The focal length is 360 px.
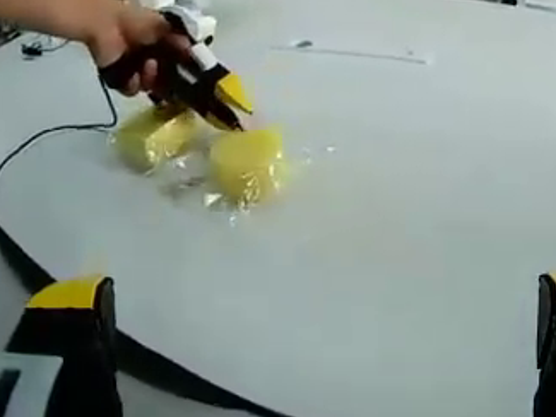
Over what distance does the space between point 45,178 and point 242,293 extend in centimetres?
33.8

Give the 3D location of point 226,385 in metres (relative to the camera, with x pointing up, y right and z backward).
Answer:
(-0.123, -0.038, -0.226)

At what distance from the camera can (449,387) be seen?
0.649 feet

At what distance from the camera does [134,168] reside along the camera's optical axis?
41.7cm

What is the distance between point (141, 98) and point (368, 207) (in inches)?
17.11

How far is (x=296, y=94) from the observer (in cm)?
50.2

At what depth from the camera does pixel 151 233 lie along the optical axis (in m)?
0.338

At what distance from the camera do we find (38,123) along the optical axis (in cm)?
54.9

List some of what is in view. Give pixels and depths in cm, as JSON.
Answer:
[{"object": "yellow blocks", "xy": [245, 163], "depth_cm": 34.7}, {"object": "worktop", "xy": [462, 182], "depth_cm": 32.6}]

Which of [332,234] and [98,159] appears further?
[98,159]

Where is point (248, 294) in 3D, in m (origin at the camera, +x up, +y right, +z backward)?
(-0.068, -0.024, -0.278)

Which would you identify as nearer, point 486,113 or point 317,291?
point 317,291

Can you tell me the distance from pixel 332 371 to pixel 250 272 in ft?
0.350

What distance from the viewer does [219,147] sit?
37.3cm

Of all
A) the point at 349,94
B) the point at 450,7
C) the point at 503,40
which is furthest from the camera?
the point at 450,7

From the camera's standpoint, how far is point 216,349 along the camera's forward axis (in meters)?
0.246

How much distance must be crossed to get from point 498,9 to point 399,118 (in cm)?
72.4

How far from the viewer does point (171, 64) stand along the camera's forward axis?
0.377 metres
